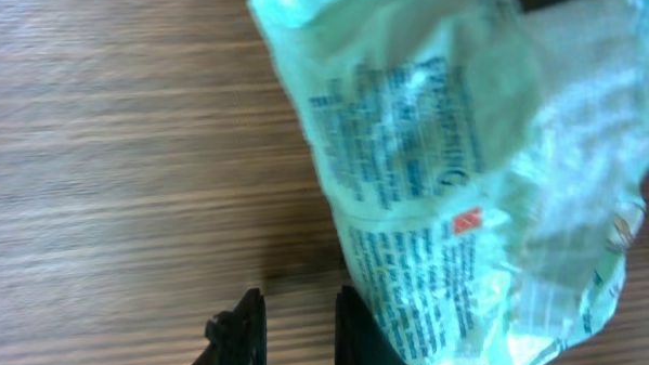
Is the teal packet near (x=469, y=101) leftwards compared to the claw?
nope
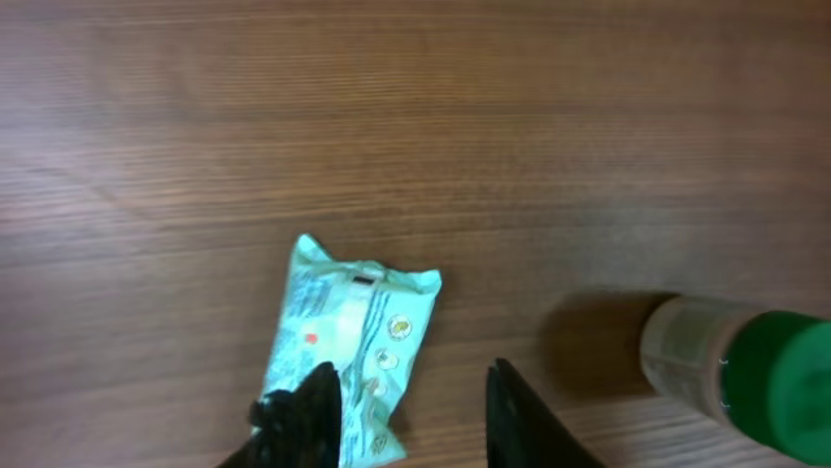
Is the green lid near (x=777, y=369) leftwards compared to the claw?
nope
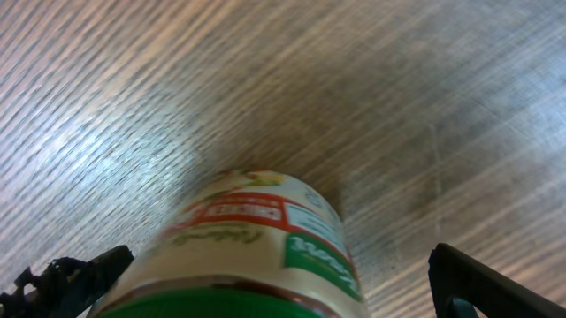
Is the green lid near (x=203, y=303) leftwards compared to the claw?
yep
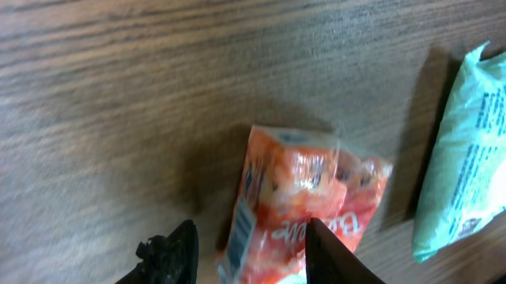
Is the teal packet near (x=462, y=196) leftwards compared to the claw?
nope
